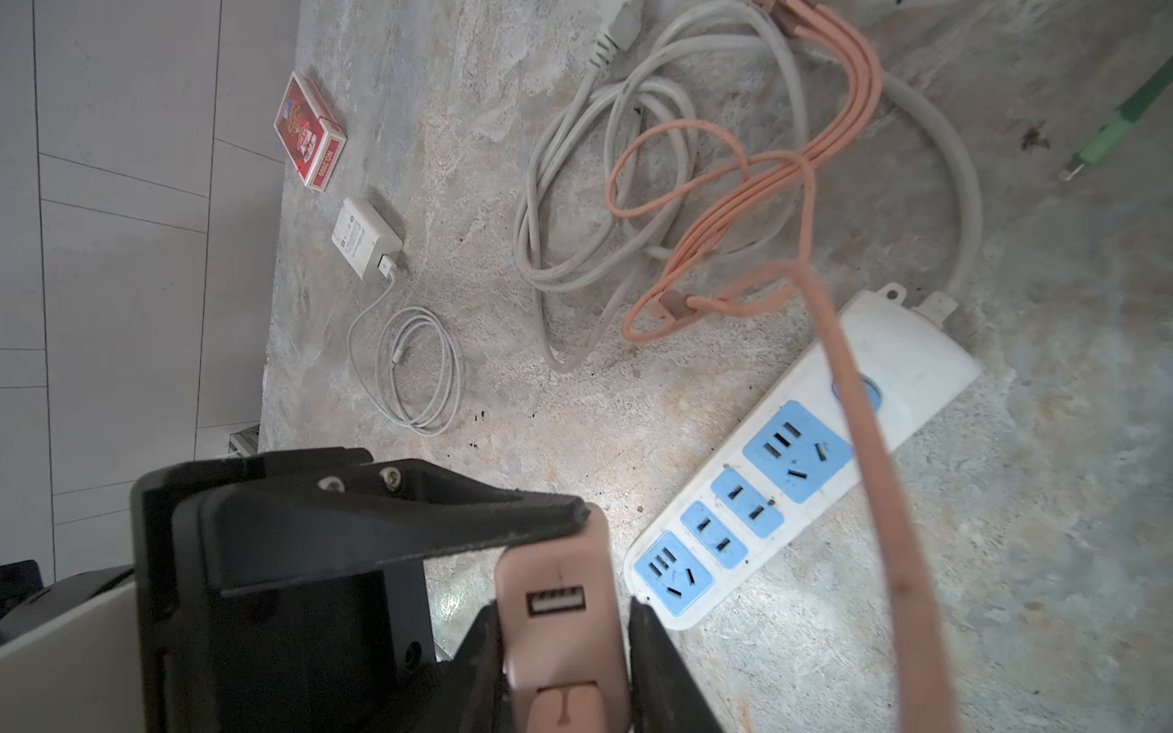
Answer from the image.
Query: What's the actual width across the white adapter at (368, 242)?
Result: Approx. 50 millimetres
Query: What would the white adapter at (368, 242) measure tip to tip?
Result: Approx. 76 millimetres
Query: The white adapter at (368, 242) from the long power strip at (784, 469), distance?
Result: Approx. 361 millimetres
Query: If I'm looking through this camera, how far away is the white adapter at (368, 242)?
Result: Approx. 363 millimetres
Query: What's the camera's distance to the long power strip?
Result: Approx. 199 millimetres
